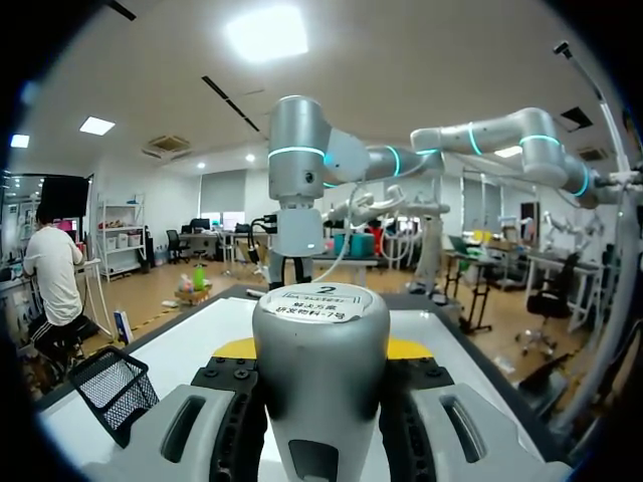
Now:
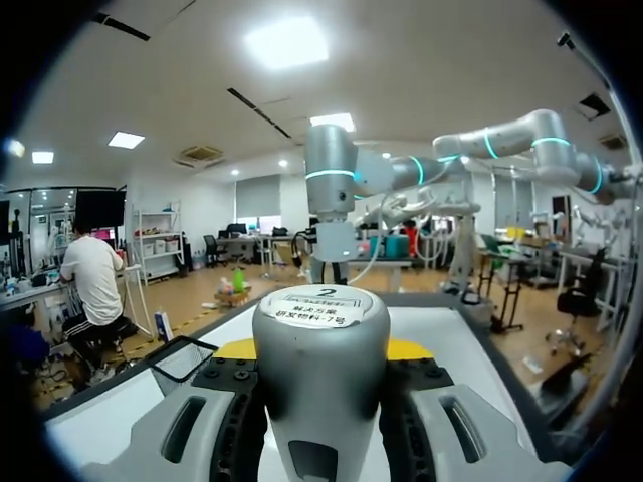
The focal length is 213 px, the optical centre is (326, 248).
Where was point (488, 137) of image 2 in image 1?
[473, 131]
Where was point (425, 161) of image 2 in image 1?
[402, 152]
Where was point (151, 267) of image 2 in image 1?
[113, 262]
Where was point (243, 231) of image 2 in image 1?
[206, 226]
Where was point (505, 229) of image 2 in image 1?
[472, 232]
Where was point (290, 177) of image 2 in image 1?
[256, 172]
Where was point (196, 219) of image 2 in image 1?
[160, 213]
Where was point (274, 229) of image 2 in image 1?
[237, 225]
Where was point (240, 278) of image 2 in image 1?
[201, 275]
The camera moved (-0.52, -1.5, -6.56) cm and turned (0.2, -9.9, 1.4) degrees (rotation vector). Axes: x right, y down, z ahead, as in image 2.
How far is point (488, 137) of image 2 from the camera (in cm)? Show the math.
Match in image 1: (473, 131)
Lens distortion: too large to triangulate
Depth by eye: about 41.8 cm
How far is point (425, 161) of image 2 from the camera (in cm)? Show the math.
Match in image 1: (402, 152)
Lens distortion: too large to triangulate
Depth by eye: about 55.8 cm
